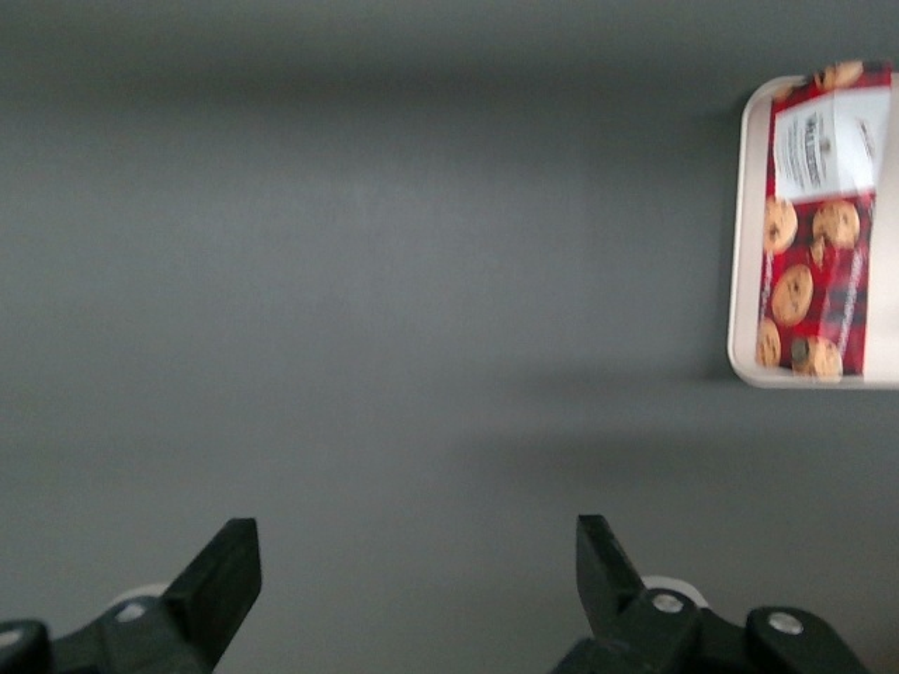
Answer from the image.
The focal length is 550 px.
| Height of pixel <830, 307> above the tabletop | 0.062m |
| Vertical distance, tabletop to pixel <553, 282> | 0.000m |
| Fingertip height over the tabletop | 0.369m |
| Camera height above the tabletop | 0.522m |
